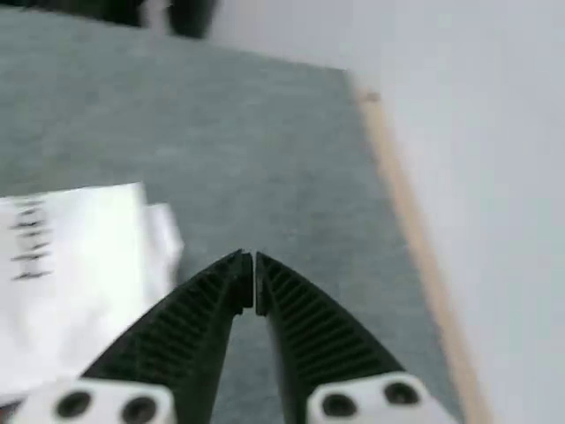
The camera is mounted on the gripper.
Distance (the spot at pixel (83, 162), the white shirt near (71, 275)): 101 mm.
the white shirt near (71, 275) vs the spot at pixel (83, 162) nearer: The white shirt near (71, 275).
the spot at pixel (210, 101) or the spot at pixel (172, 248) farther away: The spot at pixel (210, 101).
